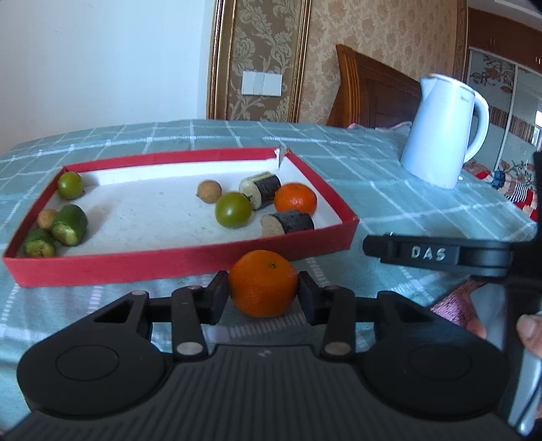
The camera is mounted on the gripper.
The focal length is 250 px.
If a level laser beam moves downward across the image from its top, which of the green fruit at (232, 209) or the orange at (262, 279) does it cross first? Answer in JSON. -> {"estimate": "the green fruit"}
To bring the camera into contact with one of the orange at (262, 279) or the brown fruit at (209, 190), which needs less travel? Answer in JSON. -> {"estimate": "the orange"}
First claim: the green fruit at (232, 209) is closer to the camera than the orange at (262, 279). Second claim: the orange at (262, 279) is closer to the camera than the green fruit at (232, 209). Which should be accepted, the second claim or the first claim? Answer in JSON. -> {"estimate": "the second claim"}
